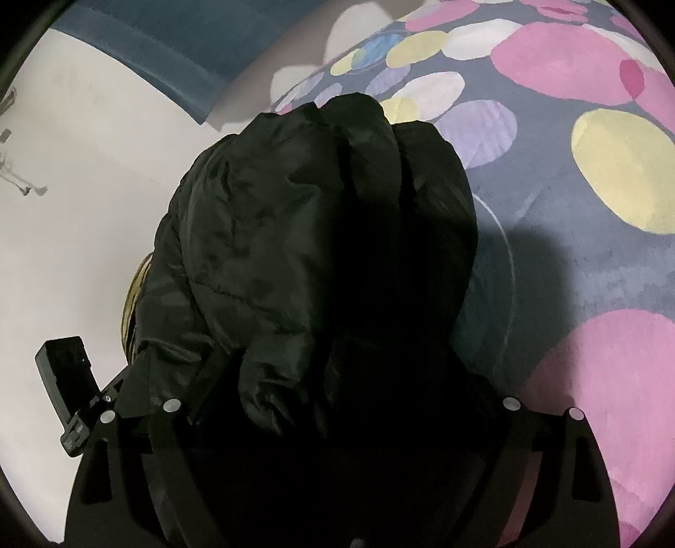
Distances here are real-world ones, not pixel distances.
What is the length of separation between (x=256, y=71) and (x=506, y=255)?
31.72 inches

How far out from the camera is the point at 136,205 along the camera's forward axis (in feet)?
2.91

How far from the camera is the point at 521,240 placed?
0.327 feet

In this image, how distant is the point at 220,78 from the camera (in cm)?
46.5

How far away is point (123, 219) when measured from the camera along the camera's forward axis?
839 mm

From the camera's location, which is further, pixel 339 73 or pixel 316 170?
pixel 339 73

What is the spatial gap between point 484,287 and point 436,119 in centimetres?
14.9

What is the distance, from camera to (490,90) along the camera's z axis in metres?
0.14

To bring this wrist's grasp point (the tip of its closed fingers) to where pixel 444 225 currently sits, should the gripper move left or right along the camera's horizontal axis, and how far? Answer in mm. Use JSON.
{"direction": "right", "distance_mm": 42}

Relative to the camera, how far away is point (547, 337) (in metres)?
0.08

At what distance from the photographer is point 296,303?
0.09 meters

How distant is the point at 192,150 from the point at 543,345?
1129mm

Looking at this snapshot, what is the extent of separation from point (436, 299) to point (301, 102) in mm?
452

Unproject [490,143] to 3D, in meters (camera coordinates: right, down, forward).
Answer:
(0.095, -0.089, 0.128)

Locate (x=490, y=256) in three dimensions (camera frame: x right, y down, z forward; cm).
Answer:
(7.1, -1.3, 10.9)

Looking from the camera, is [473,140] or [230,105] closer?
[473,140]

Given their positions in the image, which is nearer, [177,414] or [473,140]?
[177,414]

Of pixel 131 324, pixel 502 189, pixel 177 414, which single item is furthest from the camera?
pixel 131 324

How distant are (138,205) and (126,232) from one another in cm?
14.2

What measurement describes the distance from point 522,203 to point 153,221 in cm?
132.8

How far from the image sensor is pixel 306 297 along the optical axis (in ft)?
0.28

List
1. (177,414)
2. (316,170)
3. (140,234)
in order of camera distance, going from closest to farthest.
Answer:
(177,414) → (316,170) → (140,234)

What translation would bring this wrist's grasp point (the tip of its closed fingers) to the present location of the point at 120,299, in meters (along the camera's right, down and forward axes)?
(-0.938, 0.030, 0.676)

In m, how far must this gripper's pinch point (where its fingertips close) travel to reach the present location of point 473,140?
0.16

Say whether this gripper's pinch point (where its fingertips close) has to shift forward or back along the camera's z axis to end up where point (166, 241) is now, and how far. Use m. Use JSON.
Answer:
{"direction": "forward", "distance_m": 0.034}

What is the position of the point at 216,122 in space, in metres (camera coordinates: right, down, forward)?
(-0.429, -0.558, 0.696)

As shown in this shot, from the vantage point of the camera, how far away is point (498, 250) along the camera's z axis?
0.11m
